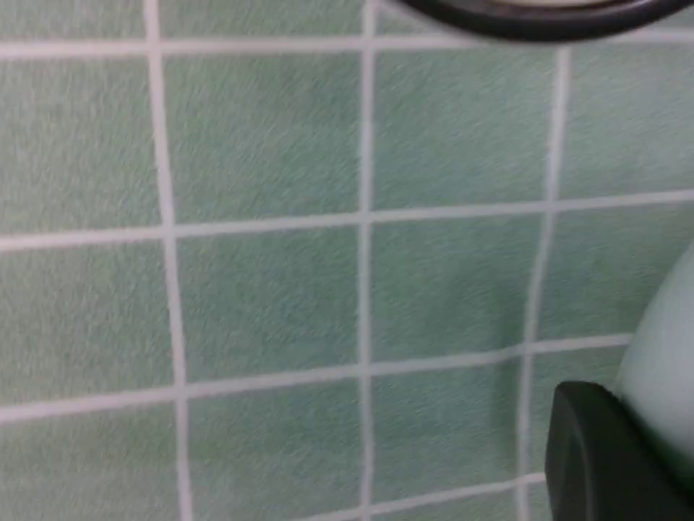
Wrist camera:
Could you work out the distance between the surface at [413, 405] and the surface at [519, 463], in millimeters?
39 mm.

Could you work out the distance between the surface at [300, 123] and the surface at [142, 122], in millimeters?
36 mm.

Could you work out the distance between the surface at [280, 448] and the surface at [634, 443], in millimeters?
106 mm.

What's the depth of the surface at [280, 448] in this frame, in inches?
7.0 in.

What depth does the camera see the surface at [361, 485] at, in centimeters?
18.3 cm.

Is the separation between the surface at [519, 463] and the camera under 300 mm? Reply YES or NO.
YES.

